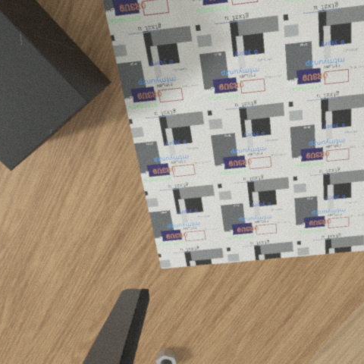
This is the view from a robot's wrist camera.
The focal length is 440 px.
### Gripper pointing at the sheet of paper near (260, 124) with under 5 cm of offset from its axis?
yep

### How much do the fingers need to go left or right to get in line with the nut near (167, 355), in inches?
3.0 in left.

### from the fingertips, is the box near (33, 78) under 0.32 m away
yep

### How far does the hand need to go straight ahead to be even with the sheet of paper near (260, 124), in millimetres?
Estimated 229 mm.

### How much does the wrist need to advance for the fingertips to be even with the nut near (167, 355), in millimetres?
211 mm ahead.

